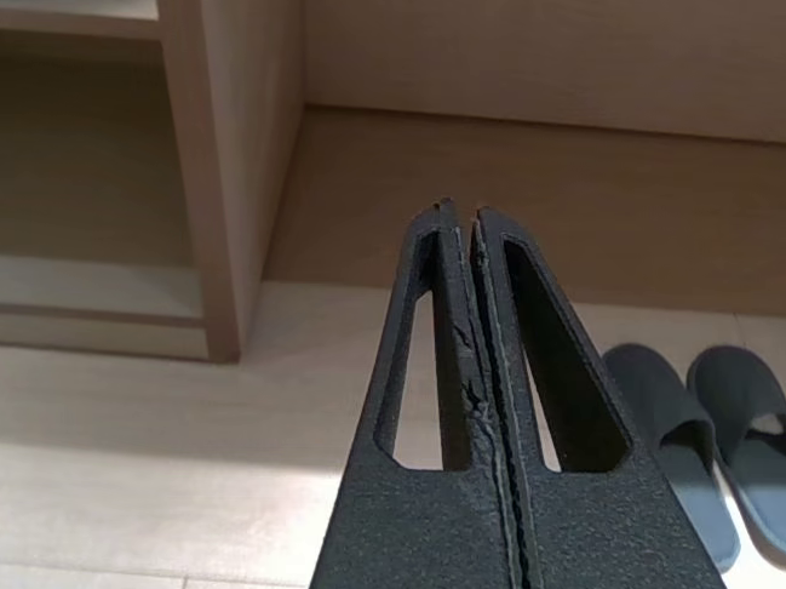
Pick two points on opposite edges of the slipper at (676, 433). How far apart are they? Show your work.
Actual span ≈ 22.6 cm
Opposite edges: (623, 346), (735, 528)
Apparent span = √((735 - 623)² + (528 - 346)²) = 214 px
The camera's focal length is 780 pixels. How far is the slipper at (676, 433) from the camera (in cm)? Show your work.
Distance from the camera = focal length × actual span / apparent span = 780 × 22.6 / 214 = 82.4 cm
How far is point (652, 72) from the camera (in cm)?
119.7
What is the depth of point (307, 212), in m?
1.089
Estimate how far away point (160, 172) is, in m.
1.019
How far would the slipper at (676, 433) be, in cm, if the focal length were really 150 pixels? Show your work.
Distance from the camera = focal length × actual span / apparent span = 150 × 22.6 / 214 = 15.8 cm
